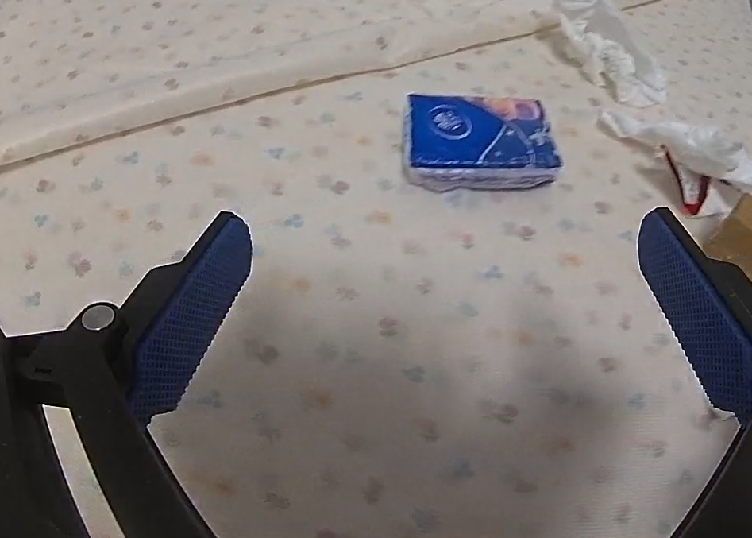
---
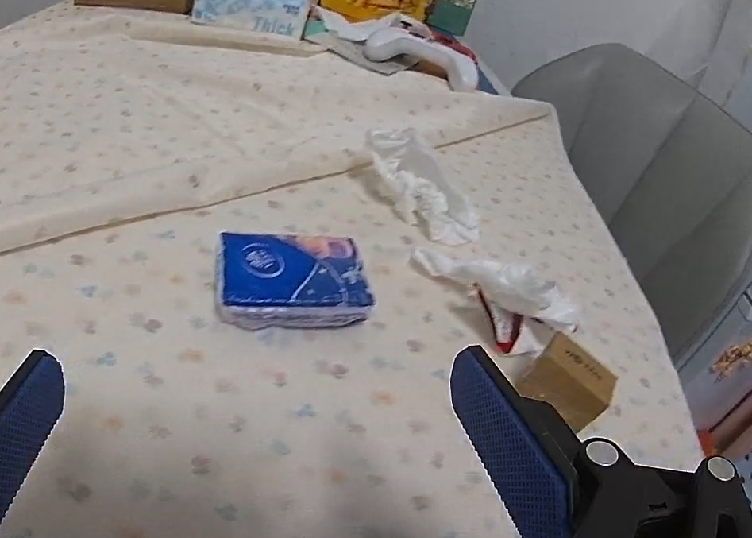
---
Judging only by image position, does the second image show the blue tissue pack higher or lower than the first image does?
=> Lower.
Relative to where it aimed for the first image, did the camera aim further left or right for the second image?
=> Right.
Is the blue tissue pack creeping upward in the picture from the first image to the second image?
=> No.
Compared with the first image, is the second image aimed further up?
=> Yes.
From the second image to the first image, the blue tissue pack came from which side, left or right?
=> Left.
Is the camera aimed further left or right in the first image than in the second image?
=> Left.
